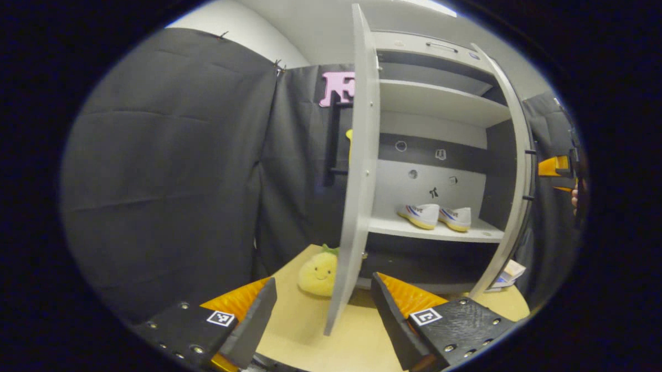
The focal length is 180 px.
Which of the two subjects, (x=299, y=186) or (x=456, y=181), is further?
(x=299, y=186)

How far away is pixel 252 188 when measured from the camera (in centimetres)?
98.9

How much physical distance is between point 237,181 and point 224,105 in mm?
485

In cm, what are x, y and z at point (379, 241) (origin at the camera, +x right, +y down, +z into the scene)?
(23.5, 30.0, 79.3)

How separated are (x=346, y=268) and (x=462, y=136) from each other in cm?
74.7

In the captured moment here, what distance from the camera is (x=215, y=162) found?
2.346ft

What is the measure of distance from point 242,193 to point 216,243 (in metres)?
0.352

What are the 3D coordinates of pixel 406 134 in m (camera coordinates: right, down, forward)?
(0.306, -0.236, 0.644)

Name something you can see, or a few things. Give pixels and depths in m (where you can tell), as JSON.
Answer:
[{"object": "yellow plush toy", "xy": [318, 273], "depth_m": 0.588}, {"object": "shoe cabinet", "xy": [439, 102], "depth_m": 0.450}, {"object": "floor", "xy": [300, 329]}]

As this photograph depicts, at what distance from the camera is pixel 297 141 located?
1.067 metres

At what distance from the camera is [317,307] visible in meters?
0.508

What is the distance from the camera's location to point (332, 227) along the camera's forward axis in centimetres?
106.9

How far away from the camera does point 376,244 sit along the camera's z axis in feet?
2.623

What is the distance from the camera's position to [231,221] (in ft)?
2.696

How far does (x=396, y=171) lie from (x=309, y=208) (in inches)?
24.54

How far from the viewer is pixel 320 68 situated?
3.322 feet

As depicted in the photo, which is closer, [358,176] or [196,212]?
[358,176]
